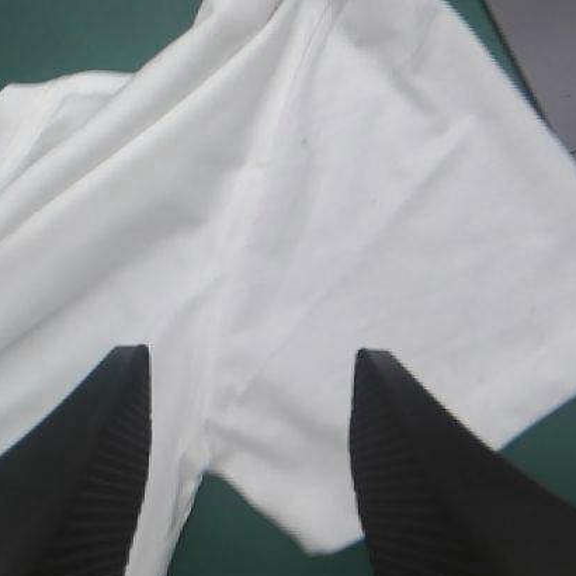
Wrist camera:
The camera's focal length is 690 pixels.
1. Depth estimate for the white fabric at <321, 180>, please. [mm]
289 mm
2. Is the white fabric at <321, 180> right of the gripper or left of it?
Right
